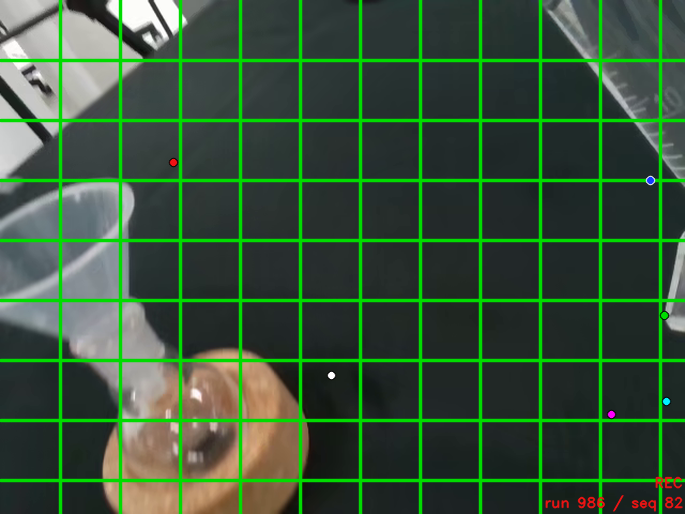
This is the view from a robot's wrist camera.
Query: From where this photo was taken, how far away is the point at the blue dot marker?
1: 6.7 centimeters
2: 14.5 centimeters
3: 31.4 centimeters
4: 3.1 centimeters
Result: 3: 31.4 centimeters
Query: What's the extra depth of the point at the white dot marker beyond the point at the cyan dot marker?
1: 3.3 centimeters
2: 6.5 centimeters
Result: 2: 6.5 centimeters
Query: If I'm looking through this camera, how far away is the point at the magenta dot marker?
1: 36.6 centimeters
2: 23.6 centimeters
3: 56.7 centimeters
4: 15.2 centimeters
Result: 2: 23.6 centimeters
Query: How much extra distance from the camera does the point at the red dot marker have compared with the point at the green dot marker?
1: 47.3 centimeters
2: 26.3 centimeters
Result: 2: 26.3 centimeters
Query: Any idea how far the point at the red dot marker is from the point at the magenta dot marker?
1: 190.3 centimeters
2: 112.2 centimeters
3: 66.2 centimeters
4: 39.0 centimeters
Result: 4: 39.0 centimeters
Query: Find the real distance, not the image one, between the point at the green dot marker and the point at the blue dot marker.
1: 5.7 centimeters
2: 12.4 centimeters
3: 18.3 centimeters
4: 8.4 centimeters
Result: 4: 8.4 centimeters
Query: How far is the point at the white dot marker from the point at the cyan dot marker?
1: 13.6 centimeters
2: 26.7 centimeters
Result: 1: 13.6 centimeters
